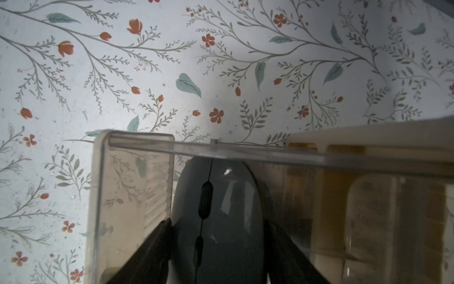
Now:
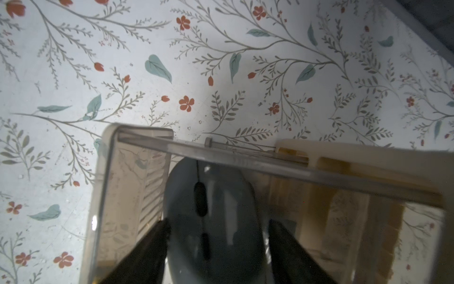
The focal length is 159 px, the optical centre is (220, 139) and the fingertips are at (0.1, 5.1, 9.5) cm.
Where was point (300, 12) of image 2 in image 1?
[321, 13]
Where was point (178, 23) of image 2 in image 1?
[203, 41]
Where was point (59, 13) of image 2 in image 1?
[100, 47]
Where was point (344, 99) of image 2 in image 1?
[377, 94]
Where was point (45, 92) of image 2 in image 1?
[91, 118]
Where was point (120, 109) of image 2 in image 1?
[155, 127]
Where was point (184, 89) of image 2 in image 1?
[214, 102]
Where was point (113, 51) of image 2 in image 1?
[147, 74]
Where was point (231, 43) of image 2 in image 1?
[255, 53]
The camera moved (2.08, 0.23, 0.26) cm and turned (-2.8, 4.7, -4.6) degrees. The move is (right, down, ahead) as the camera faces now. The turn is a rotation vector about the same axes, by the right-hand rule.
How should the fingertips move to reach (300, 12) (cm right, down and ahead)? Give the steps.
In image 1: (321, 13)
Lens distortion: small, but non-square pixels can throw off triangulation
Estimated depth ≈ 19.7 cm
Right of the camera ≈ 10.0 cm
Down from the camera ≈ -14.6 cm
Offset = (right, down, depth) - fingertips = (10.0, -14.6, 19.7) - (0.1, 5.1, 9.5) = (9.9, -19.7, 10.2) cm
Between the fingers? no
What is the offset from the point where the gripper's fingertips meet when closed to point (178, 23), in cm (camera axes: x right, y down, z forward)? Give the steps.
In image 1: (203, 41)
Lens distortion: small
With the camera's turn undone = (203, 41) rotated by (2.8, -4.7, 4.6) degrees = (198, 27)
Parallax in x = 198 - 178 = 20 px
Pixels from centre = 198 - 220 = -22 px
Depth = (focal length × move right - pixels from centre × move ahead) / parallax = (159 × 2.08 - (-22) × 0.26) / 20 = (330.72 - (-5.72)) / 20 = 336.44 / 20 = 16.8 cm
Right of the camera ≈ -4.4 cm
Down from the camera ≈ -11.4 cm
Offset = (right, down, depth) - fingertips = (-4.4, -11.4, 16.8) - (0.1, 5.1, 9.5) = (-4.5, -16.5, 7.3) cm
Between the fingers? no
